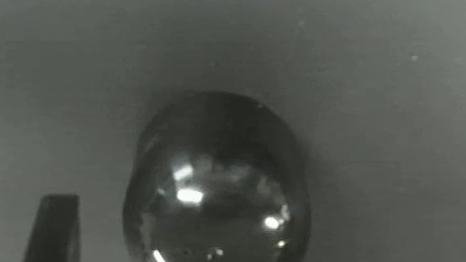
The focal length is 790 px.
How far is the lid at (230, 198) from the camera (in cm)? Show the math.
Physical size ≈ 4.8 cm
Endpoints: (126, 198), (307, 198)
Apparent size = 307 - 126 = 181 px
Depth = focal length × physical size / apparent size = 790 × 4.8 / 181 = 21.0 cm
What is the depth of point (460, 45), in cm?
22.9
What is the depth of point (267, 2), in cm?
22.9
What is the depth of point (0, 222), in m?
0.266
